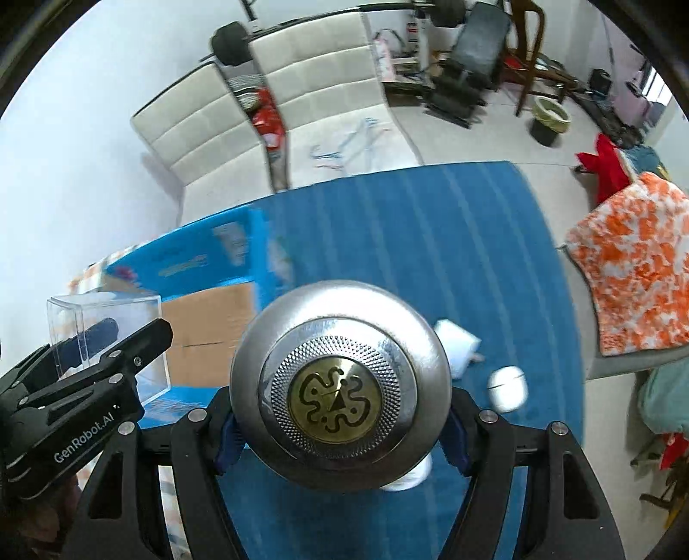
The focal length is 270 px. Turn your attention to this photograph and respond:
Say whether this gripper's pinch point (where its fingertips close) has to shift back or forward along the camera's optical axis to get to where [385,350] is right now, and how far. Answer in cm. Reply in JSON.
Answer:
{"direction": "back", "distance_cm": 5.2}

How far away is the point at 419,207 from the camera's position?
36.0 centimetres

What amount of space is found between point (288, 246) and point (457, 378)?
28.7 cm

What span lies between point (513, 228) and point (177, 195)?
4.586 feet

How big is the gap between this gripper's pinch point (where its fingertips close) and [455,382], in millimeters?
219

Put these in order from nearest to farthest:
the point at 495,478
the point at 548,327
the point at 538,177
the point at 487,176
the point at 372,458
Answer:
the point at 495,478 → the point at 372,458 → the point at 548,327 → the point at 487,176 → the point at 538,177

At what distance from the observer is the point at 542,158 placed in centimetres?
113.5

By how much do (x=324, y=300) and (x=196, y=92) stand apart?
103.4 centimetres

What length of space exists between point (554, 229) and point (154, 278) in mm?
1549

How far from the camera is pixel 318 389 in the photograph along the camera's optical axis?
76mm

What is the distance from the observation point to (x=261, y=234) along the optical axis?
254 millimetres

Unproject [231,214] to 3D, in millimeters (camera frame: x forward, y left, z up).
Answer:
(281, 134, 92)

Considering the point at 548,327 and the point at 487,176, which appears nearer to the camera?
the point at 548,327

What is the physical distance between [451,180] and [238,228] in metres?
0.316

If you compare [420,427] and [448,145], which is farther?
[448,145]

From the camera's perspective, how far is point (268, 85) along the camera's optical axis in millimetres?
692

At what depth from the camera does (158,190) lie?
37.00 inches

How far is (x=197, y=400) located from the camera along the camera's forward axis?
31.9 cm

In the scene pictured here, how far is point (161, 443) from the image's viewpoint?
6.0 cm

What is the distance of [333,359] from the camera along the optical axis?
0.077m

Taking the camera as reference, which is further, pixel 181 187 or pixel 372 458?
pixel 181 187

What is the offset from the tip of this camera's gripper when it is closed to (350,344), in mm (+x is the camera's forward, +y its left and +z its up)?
(-52, 0, 22)

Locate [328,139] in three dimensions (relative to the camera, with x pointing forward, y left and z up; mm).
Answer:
(833, 67, 546)

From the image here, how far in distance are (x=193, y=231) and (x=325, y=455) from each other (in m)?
0.317

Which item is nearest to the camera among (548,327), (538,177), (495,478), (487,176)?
(495,478)

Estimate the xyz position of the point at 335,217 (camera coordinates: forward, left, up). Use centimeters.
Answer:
(37.6, 1.7, 11.0)

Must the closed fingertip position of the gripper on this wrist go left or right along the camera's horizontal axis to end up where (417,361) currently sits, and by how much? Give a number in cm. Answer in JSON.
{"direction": "right", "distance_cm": 2.0}
